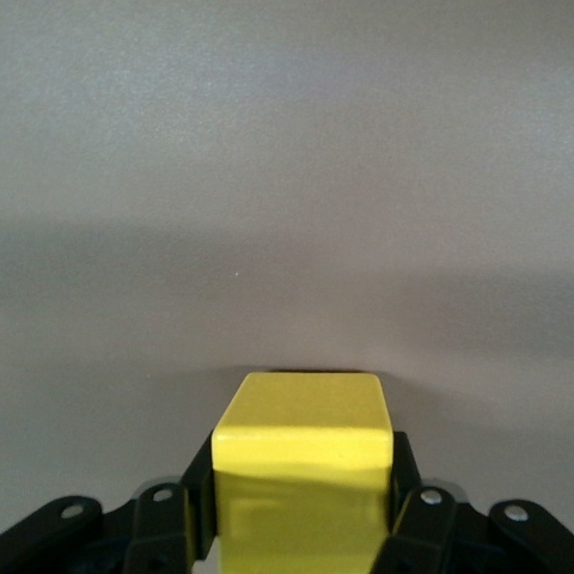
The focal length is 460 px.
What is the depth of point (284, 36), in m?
0.15
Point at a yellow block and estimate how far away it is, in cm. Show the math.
Location: (300, 439)
Edge pixels: (214, 473), (389, 473)
Size in pixels = 389 - 214 = 175 px
Real size ≈ 4.8 cm
Depth = focal length × real size / size in pixels = 460 × 4.8 / 175 = 12.6 cm
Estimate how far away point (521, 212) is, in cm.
16.3
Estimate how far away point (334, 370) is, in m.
0.18
